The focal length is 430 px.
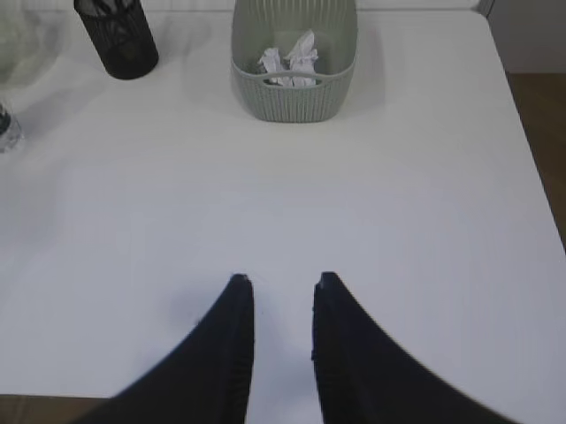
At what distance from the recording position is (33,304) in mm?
460

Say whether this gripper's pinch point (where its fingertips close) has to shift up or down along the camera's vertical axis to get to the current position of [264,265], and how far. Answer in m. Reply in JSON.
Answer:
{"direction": "down", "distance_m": 0.051}

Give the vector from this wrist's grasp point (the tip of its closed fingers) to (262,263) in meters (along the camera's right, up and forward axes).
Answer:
(-0.024, -0.049, 0.352)

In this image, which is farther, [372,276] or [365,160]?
[365,160]

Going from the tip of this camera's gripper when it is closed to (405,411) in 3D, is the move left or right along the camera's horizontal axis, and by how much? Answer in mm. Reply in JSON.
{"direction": "right", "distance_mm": 18}

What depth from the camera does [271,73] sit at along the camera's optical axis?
485 mm

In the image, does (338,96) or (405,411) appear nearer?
(405,411)

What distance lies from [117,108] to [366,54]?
363 mm

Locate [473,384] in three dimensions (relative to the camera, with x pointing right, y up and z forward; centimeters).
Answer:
(17.4, -17.5, 40.3)

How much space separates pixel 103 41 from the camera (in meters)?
0.574

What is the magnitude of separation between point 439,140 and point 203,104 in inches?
12.41

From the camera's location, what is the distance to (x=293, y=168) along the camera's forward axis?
538 mm

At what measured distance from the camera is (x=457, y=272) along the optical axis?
0.460 meters

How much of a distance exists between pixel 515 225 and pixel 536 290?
0.074 metres

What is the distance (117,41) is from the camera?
574 mm

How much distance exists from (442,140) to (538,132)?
1050 mm

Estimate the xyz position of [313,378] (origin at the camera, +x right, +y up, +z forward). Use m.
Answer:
(0.027, -0.173, 0.411)

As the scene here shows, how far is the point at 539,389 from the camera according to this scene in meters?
0.398

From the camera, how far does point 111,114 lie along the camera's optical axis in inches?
23.41

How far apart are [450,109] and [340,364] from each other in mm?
561

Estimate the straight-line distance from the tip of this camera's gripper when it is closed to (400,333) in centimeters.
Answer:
34.7

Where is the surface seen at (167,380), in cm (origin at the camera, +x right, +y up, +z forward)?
(-1.9, -3.0, 7.1)

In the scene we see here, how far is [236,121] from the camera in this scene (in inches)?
22.88

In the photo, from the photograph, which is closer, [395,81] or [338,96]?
[338,96]

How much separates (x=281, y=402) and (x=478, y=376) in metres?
0.184

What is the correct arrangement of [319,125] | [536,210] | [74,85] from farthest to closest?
[74,85], [319,125], [536,210]

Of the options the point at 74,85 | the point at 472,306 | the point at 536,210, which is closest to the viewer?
the point at 472,306
